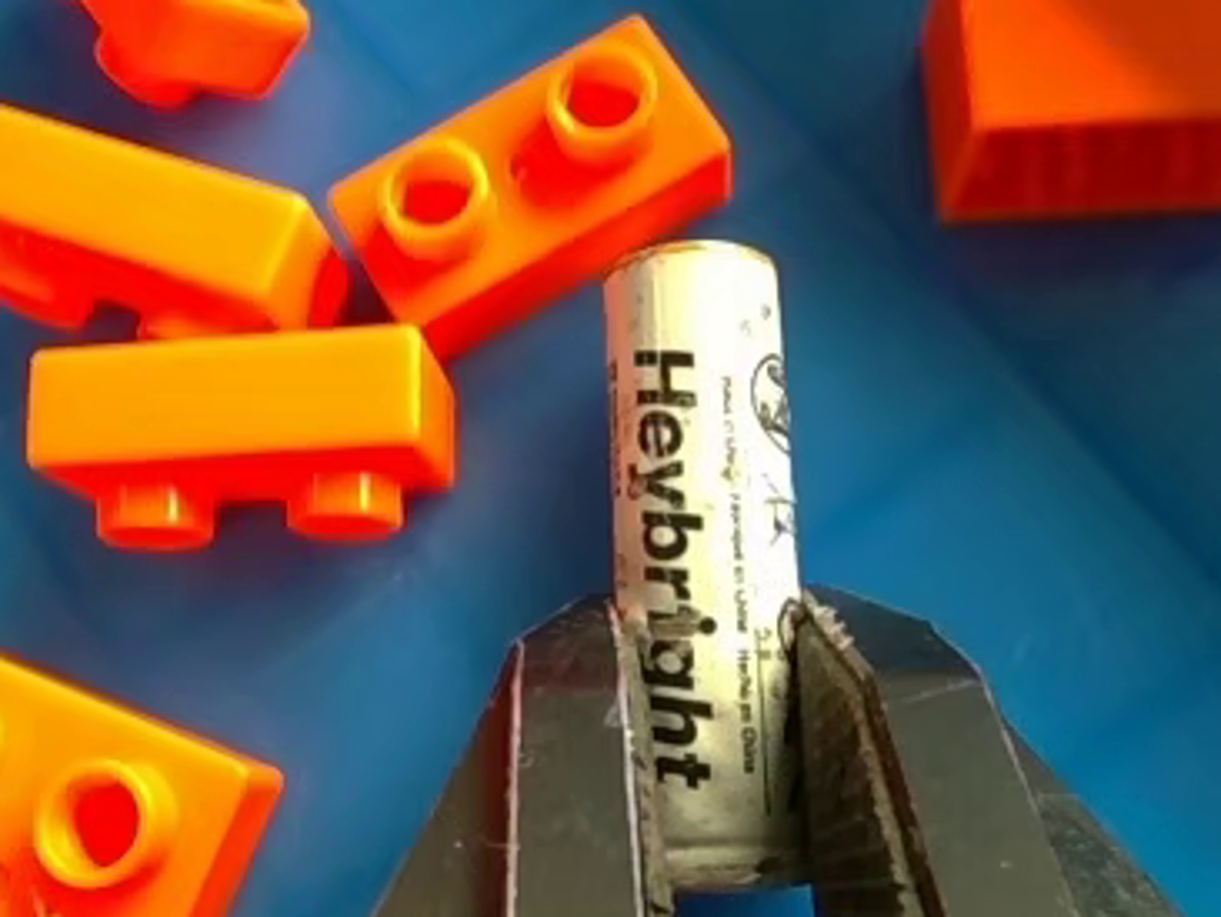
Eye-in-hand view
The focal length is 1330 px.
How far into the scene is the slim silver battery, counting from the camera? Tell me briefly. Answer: The distance from the camera to the slim silver battery is 9.1 cm.
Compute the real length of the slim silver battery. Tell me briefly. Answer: Physically, the slim silver battery is about 4.5 cm in length.
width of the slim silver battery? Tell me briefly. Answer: The physical width of the slim silver battery comes out to 1.3 cm.
